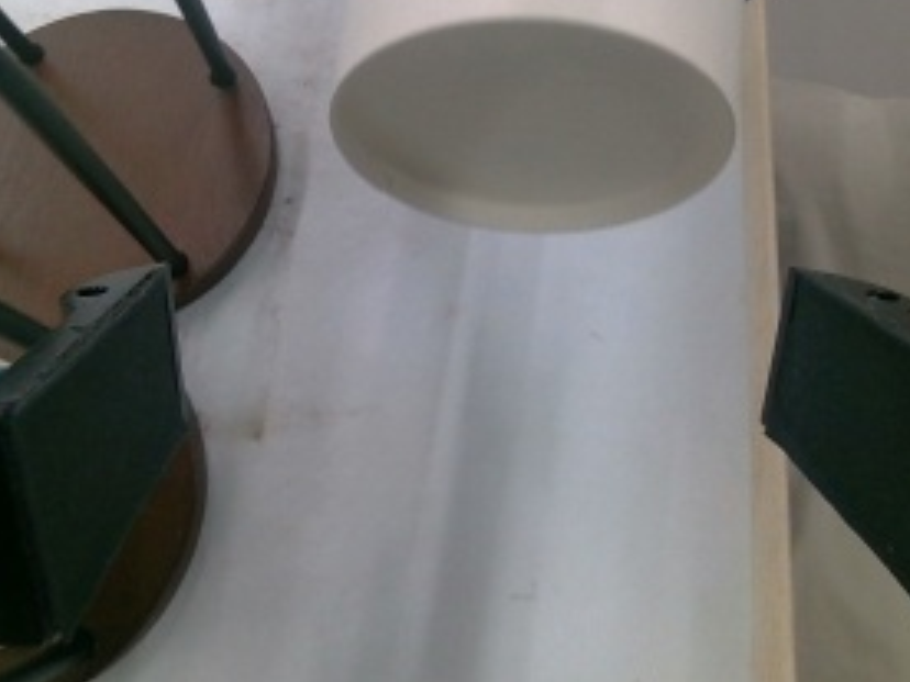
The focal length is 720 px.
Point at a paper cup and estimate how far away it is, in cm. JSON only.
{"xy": [539, 84], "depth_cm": 8.2}
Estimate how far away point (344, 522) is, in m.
0.195
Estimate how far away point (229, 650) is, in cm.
18.5
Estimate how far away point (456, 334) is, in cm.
21.3
